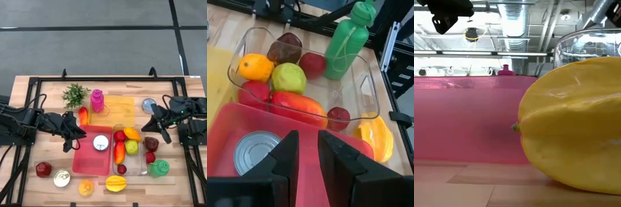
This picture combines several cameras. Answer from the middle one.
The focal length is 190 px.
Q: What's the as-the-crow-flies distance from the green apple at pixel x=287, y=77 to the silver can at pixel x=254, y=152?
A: approx. 6.0 inches
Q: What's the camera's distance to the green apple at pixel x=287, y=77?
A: approx. 14.1 inches
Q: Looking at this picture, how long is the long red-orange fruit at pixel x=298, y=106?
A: approx. 4.1 inches
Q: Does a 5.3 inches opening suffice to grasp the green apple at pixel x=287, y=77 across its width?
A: yes
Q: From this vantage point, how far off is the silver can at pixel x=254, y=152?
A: approx. 11.4 inches
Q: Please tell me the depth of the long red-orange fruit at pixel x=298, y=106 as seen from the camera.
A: approx. 13.1 inches
